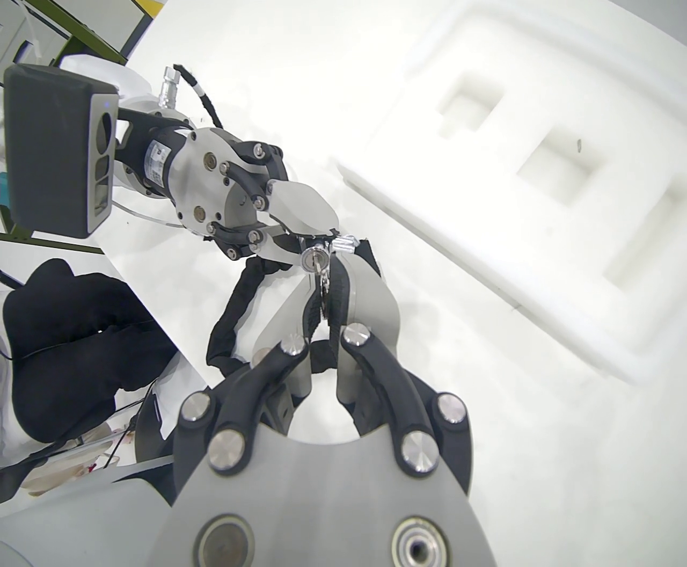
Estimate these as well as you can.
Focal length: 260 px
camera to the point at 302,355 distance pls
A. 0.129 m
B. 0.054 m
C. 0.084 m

C.

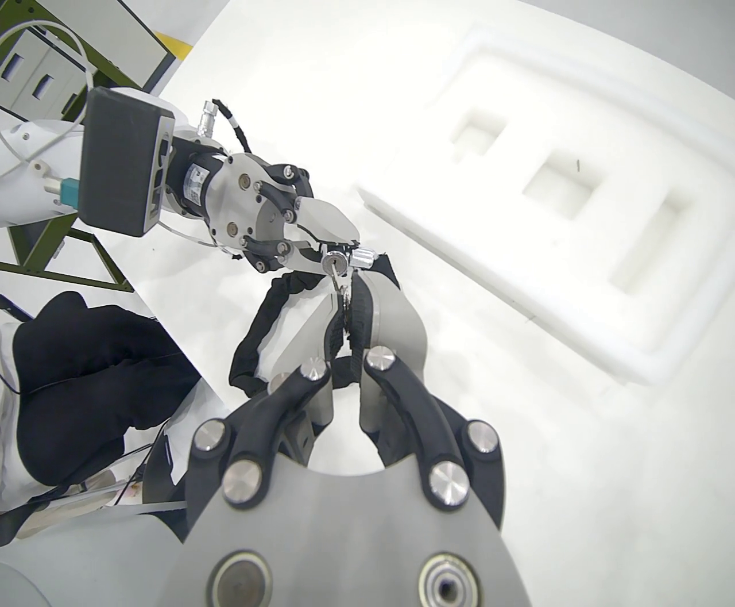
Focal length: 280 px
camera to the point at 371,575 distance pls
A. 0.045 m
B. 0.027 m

A.

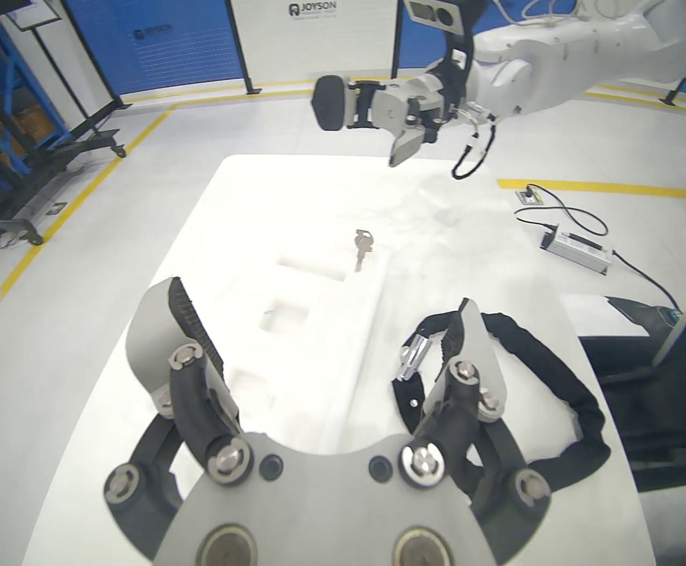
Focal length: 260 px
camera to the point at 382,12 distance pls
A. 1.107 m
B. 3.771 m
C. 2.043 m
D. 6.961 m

C.

